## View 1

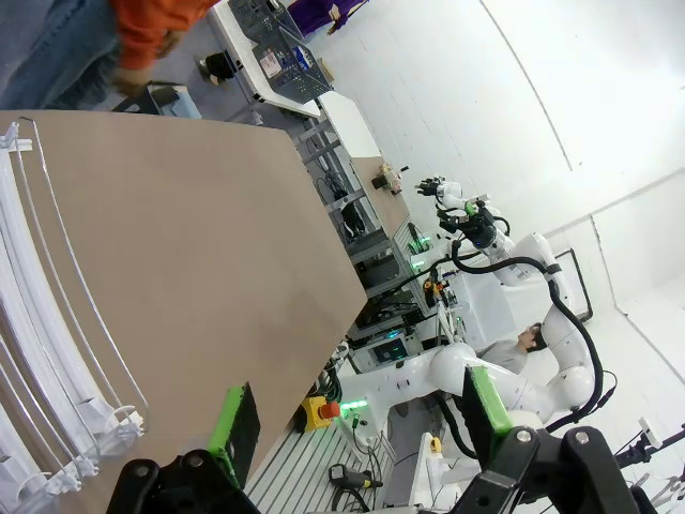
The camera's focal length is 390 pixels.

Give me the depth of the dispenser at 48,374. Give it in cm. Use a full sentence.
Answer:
The z-distance from the camera to the dispenser at 48,374 is 29.8 centimetres.
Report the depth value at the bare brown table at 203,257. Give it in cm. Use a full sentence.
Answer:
From the lens, the bare brown table at 203,257 is about 60.7 centimetres away.
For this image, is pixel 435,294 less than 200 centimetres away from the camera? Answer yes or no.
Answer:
No.
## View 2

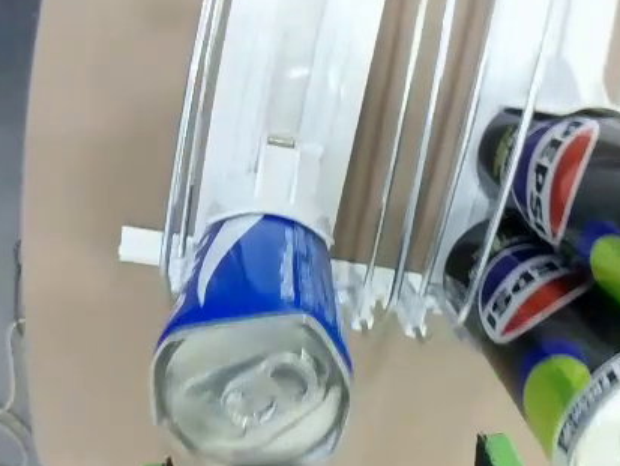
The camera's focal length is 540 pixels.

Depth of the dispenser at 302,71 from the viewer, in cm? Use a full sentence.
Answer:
The distance from the camera to the dispenser at 302,71 is 23.6 centimetres.
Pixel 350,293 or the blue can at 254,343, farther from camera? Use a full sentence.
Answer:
Between pixel 350,293 and the blue can at 254,343, the greater distance from the camera belongs to pixel 350,293.
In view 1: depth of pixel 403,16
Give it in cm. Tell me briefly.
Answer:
Pixel 403,16 sits 353.7 centimetres from the camera.
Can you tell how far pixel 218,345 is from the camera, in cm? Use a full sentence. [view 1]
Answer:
The estimated depth of pixel 218,345 from the camera is 56.2 centimetres.
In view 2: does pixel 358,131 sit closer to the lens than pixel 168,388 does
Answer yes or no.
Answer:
No.
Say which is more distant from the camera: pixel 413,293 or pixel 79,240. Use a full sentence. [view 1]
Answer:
Depth comparison of pixel 413,293 and pixel 79,240: the farther is pixel 413,293.
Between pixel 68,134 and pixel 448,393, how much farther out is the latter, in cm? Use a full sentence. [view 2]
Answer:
The depth gap between pixel 68,134 and the farther pixel 448,393 is 5.4 centimetres.
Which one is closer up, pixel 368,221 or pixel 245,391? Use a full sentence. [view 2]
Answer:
Of pixel 245,391 and pixel 368,221, the one nearer the lens is pixel 245,391.
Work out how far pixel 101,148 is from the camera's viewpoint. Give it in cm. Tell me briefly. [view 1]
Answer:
Looking through the camera, pixel 101,148 is about 46.5 centimetres away.
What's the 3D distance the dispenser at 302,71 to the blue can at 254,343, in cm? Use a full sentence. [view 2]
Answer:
The dispenser at 302,71 and the blue can at 254,343 are 15.0 centimetres apart.
